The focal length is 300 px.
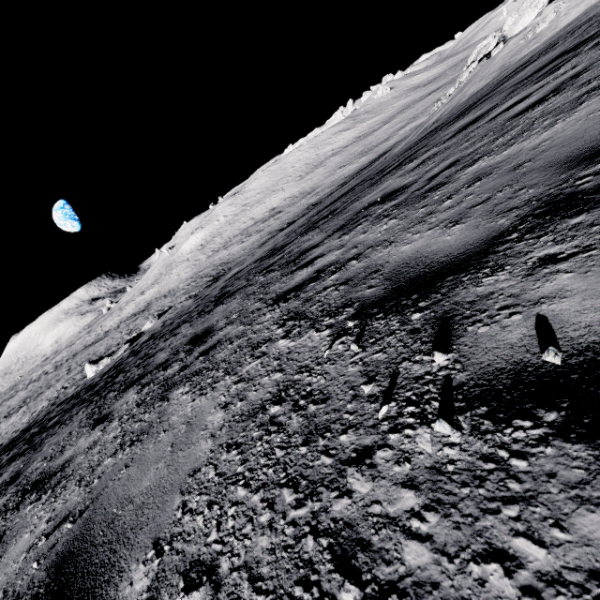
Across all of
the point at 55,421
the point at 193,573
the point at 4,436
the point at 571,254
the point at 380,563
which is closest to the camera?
the point at 380,563

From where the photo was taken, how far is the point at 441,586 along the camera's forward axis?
2.21 feet

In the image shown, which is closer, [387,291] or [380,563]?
[380,563]

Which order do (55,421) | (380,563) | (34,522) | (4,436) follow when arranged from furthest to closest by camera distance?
(4,436)
(55,421)
(34,522)
(380,563)

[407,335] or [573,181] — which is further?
[573,181]

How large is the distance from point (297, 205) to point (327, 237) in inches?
1486

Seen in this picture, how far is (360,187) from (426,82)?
82.5m

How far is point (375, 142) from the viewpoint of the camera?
44.5 metres

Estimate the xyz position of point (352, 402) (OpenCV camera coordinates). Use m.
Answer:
(0.24, 0.47, 1.37)

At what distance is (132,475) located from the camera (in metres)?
2.24

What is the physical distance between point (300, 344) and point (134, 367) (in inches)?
296

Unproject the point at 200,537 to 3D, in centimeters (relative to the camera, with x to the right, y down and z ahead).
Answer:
(-42, 101, 127)

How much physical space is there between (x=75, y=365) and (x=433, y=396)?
55.0 metres

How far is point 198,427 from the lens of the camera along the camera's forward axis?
222 centimetres

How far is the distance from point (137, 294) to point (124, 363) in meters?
71.8

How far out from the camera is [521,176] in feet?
7.54

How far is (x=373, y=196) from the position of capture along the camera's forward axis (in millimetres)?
6336

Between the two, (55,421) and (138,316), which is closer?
(55,421)

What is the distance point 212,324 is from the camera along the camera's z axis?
5699 millimetres

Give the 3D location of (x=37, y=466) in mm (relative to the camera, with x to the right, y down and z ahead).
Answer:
(-4345, 2750, 4957)

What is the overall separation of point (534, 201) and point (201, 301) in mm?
14308

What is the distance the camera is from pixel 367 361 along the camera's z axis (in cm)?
157

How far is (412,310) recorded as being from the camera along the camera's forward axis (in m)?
1.69
